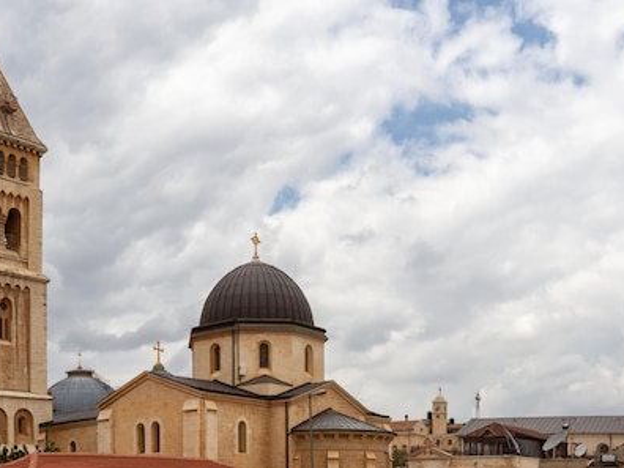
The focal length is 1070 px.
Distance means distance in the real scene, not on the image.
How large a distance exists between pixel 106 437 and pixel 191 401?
597 centimetres

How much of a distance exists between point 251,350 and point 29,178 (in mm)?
18685

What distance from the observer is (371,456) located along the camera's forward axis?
5523 centimetres

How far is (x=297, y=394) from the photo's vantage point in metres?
57.2

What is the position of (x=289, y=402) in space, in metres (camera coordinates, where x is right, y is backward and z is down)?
(-1.21, -56.65, 8.90)

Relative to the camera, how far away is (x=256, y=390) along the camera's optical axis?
58.5 m

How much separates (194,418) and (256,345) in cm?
823

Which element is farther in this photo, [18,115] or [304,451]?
[18,115]

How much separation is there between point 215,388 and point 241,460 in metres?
3.93

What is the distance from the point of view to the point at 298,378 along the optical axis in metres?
60.7

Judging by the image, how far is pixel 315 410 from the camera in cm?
5829

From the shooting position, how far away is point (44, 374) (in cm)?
6450

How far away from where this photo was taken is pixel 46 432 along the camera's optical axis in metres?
63.4

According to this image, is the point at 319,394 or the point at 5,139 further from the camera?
the point at 5,139

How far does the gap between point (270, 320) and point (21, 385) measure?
15.5m

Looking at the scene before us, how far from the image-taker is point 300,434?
2192 inches

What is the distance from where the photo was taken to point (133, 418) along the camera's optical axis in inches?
2201

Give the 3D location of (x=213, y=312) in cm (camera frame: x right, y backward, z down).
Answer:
(-572, -6228, 458)

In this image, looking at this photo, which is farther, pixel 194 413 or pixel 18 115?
pixel 18 115

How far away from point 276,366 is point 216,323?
174 inches

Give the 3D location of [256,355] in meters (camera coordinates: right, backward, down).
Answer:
(-3.14, -60.15, 6.80)
